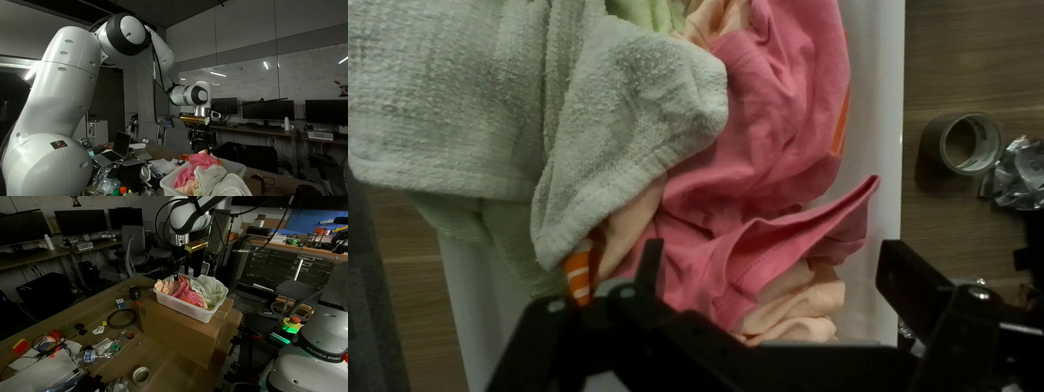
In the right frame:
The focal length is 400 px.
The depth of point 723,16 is 9 inches.
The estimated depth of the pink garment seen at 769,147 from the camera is 8 inches.
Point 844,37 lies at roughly 8 inches from the camera.
